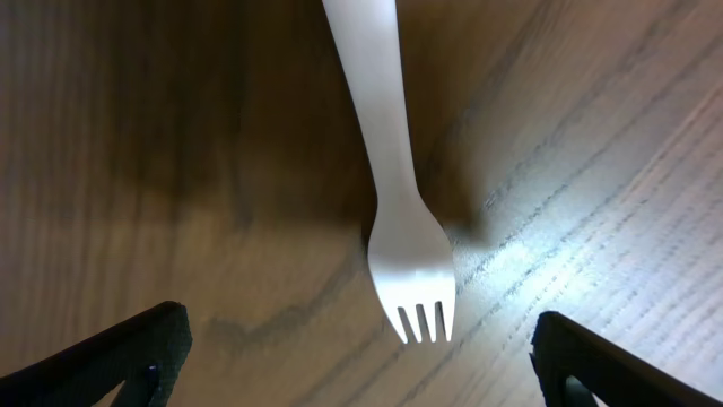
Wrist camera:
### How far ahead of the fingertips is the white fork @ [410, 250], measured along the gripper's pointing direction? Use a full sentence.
Ignoring sideways offset, the white fork @ [410, 250] is ahead of the fingertips along the tool axis by 0.023 m.

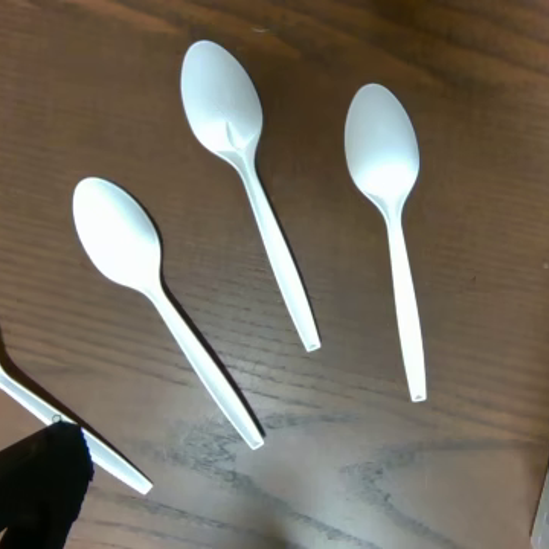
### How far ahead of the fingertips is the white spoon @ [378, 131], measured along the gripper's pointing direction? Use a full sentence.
Ignoring sideways offset, the white spoon @ [378, 131] is ahead of the fingertips along the tool axis by 0.188 m.

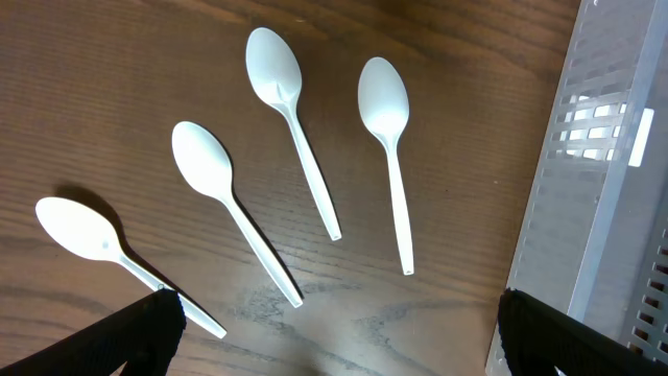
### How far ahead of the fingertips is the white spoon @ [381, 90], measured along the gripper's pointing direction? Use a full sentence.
Ignoring sideways offset, the white spoon @ [381, 90] is ahead of the fingertips along the tool axis by 0.188 m.

